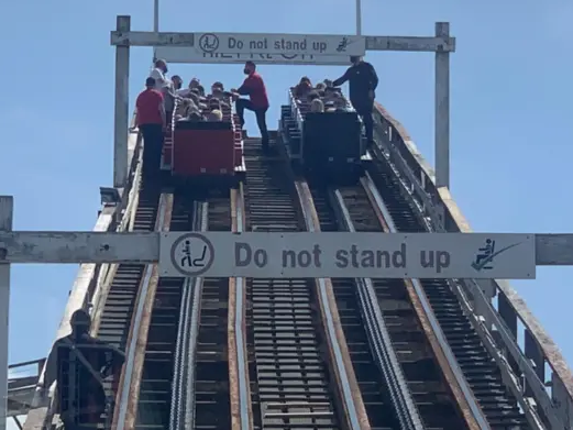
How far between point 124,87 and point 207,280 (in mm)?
6334

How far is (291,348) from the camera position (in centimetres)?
1530

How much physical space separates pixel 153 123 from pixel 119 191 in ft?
10.3

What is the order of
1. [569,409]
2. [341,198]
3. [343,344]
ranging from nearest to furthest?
[569,409] < [343,344] < [341,198]

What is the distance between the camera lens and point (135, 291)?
16756 millimetres

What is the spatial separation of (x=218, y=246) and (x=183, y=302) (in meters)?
6.76

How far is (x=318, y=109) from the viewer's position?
2368cm

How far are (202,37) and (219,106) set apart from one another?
10.3ft

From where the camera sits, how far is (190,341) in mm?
15038

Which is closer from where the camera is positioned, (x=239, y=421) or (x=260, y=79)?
(x=239, y=421)

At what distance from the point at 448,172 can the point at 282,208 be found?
2.80 metres

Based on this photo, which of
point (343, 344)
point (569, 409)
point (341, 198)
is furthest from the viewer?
point (341, 198)

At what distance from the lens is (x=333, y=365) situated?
14442mm

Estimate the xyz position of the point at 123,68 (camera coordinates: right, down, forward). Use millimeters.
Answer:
(-2859, -2569, 22799)

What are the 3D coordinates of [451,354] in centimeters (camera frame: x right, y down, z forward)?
(188, 159, 1467)

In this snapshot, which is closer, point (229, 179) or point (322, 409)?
point (322, 409)

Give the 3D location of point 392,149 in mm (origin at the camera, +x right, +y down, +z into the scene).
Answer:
(2021, -1263, 24769)

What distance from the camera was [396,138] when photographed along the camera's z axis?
24740 millimetres

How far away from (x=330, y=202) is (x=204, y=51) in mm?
3668

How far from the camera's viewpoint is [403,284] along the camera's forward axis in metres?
17.2

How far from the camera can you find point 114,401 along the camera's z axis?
13241 millimetres

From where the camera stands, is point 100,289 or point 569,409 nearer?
point 569,409

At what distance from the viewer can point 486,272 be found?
9903 mm
